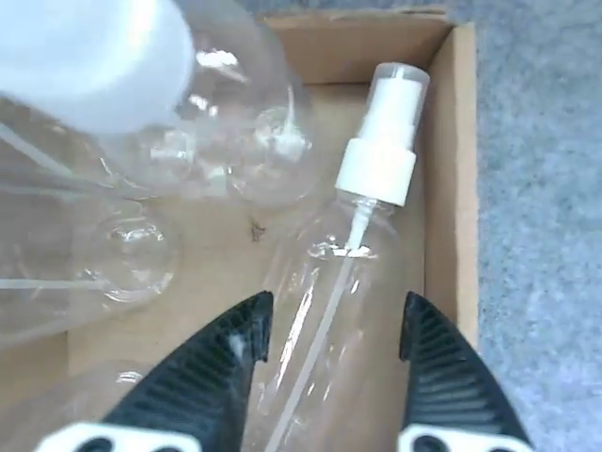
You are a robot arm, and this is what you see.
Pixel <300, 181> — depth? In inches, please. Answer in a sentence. The camera sees pixel <300, 181> at a depth of 6.3in.
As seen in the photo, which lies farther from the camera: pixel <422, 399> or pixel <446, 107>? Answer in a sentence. Of pixel <422, 399> and pixel <446, 107>, the one sitting further away is pixel <446, 107>.
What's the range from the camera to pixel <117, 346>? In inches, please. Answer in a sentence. Pixel <117, 346> appears at a camera distance of 6.6in.
